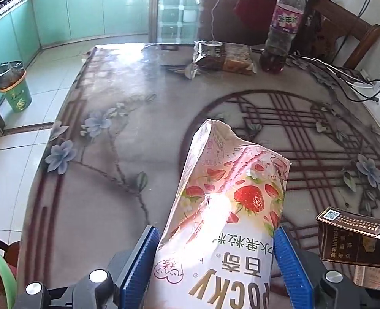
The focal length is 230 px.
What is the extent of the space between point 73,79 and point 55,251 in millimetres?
1870

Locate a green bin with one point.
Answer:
[14, 86]

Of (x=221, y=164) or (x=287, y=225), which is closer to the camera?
(x=221, y=164)

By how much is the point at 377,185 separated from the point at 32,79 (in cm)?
249.9

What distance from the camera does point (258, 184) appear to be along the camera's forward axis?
14.0cm

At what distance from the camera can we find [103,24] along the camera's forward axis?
6.984 feet

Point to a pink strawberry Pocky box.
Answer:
(224, 240)

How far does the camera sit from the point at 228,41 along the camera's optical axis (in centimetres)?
104.1

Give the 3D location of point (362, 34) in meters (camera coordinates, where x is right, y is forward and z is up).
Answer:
(0.578, 0.568, 0.439)

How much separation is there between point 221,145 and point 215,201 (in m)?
0.052

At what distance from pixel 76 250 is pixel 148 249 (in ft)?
0.697

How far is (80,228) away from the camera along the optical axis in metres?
0.271

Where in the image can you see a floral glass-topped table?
[126,160]

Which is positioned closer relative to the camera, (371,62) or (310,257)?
(310,257)

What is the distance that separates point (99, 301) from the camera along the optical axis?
0.063 meters

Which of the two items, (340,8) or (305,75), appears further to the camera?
(340,8)

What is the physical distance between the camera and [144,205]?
29.8 cm

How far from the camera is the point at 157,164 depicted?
341 millimetres

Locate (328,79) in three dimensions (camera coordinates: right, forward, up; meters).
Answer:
(0.391, 0.566, 0.225)

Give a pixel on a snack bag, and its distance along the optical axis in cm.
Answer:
(224,54), 50.3 cm

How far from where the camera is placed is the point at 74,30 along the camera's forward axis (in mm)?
2110

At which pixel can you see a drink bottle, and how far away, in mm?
(283, 27), 430 mm
